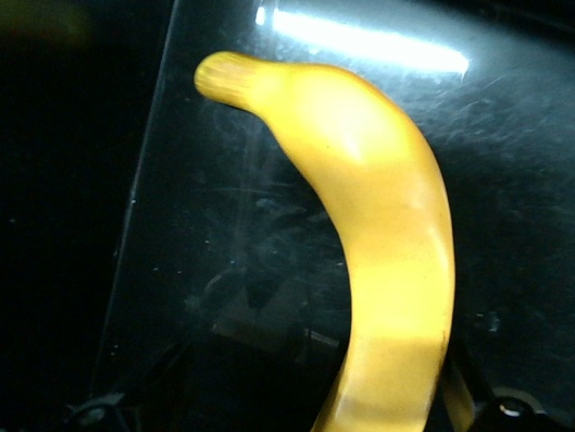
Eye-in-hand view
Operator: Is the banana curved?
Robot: Yes, the banana is curved.
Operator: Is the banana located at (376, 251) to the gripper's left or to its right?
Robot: Right
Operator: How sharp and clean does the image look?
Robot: Slightly soft and grainy.
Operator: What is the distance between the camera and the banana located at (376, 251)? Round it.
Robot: 13 centimetres
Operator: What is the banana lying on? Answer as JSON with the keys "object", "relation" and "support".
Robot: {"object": "banana", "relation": "on", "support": "dark glossy surface"}
